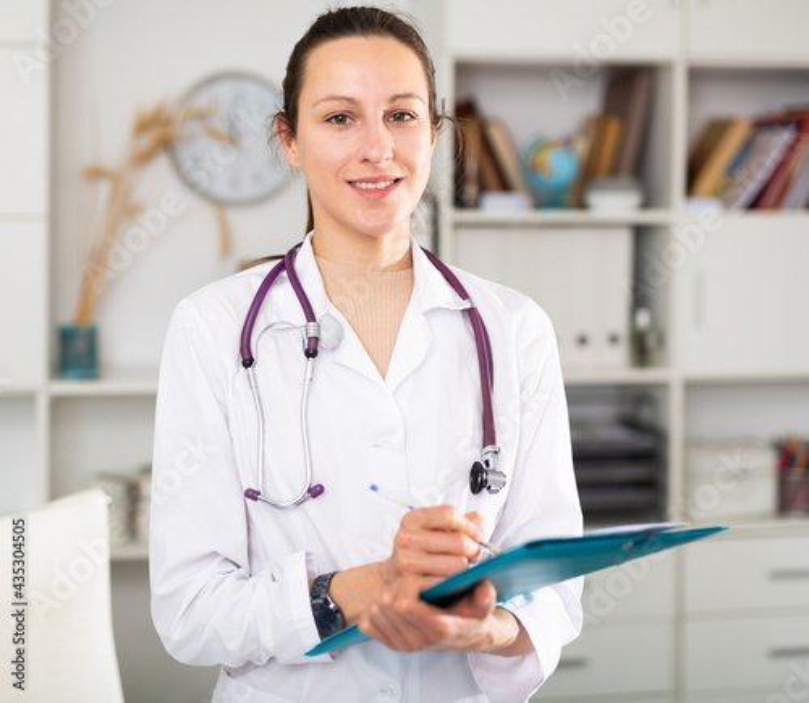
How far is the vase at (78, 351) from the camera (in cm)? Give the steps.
Opposite edges: (78, 325), (78, 379)
Real size: about 14.5 cm
Size in the image = 379 - 325 = 54 px
Focal length: about 950 px
Distance from the camera = focal length * real size / size in the image = 950 * 14.5 / 54 = 255.1 cm
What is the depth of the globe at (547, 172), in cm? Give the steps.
Opposite edges: (547, 138), (547, 208)
Real size: about 19.7 cm
Size in the image = 208 - 138 = 70 px
Distance from the camera = focal length * real size / size in the image = 950 * 19.7 / 70 = 267.4 cm
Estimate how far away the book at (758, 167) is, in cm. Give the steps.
Opposite edges: (781, 124), (728, 208)
Real size: about 28.7 cm
Size in the image = sqrt((781 - 728)^2 + (208 - 124)^2) = 99 px
Distance from the camera = focal length * real size / size in the image = 950 * 28.7 / 99 = 275.4 cm
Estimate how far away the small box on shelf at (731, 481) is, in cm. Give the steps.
Opposite edges: (684, 481), (777, 481)
Real size: about 26.5 cm
Size in the image = 777 - 684 = 93 px
Distance from the camera = focal length * real size / size in the image = 950 * 26.5 / 93 = 270.7 cm
